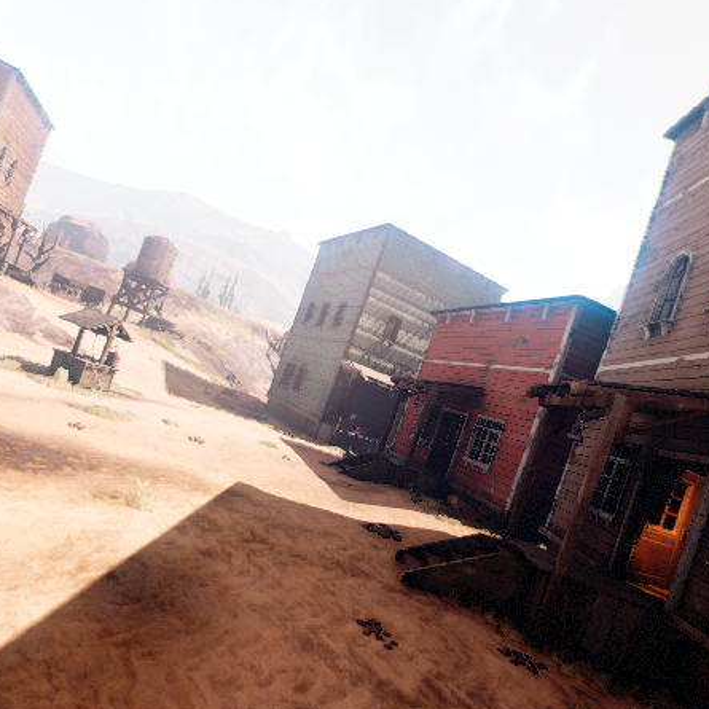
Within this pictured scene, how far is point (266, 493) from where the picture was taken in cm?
1017

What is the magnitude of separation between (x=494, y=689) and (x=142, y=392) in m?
17.1

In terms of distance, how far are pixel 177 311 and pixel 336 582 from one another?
1858 inches

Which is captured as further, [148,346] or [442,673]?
[148,346]

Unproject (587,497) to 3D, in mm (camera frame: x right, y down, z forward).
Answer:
(3201, 2013, 7249)

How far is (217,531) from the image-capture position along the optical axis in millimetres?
6874

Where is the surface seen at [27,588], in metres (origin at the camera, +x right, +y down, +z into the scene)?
(-2.73, 1.96, 4.00)

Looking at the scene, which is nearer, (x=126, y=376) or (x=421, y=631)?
(x=421, y=631)

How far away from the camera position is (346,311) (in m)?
26.3

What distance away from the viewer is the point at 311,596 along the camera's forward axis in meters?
5.93

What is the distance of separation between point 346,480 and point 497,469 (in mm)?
4397

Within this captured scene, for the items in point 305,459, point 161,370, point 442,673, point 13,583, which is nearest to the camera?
point 13,583

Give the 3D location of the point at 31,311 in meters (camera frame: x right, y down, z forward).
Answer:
(-15.02, -1.95, 22.70)

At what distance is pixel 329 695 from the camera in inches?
161

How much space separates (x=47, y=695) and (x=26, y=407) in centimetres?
828

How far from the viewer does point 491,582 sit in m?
7.68

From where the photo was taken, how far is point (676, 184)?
12340mm

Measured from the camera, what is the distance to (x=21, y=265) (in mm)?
48431

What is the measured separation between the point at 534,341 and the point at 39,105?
34.2 m

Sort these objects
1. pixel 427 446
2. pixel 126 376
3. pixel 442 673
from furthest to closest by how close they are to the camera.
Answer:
pixel 126 376 → pixel 427 446 → pixel 442 673

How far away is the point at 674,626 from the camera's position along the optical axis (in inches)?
285

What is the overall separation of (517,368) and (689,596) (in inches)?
356
